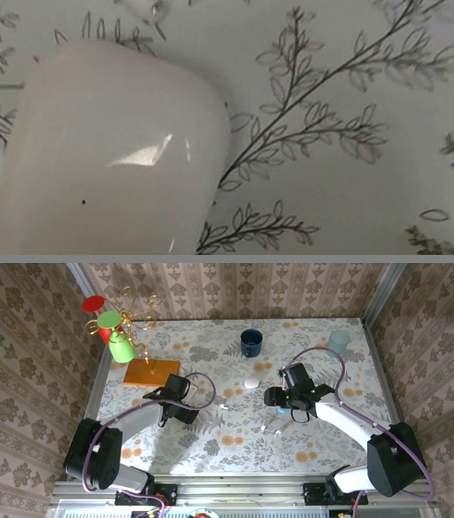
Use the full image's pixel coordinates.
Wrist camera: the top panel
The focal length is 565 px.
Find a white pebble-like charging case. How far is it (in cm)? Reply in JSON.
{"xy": [106, 191], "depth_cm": 11.1}
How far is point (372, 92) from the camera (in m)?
0.116
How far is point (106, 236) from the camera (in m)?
0.112
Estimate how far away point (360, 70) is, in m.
0.116
